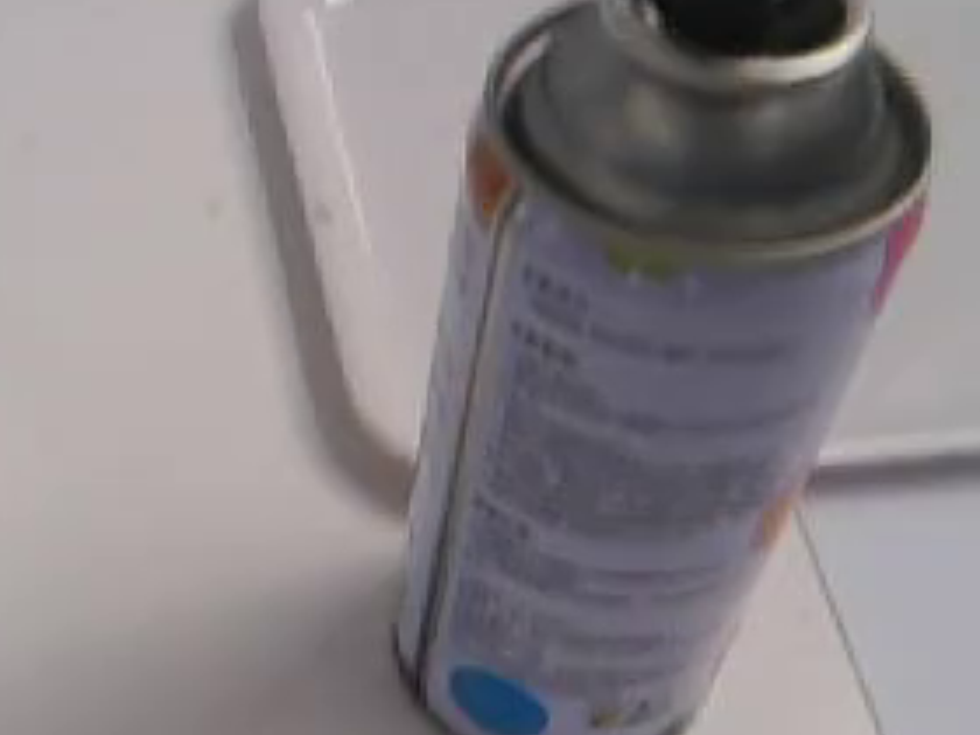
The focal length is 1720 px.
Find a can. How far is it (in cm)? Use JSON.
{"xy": [698, 141], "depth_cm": 20.8}
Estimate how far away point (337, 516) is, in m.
0.346
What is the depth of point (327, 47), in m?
0.436
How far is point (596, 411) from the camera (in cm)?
23.1
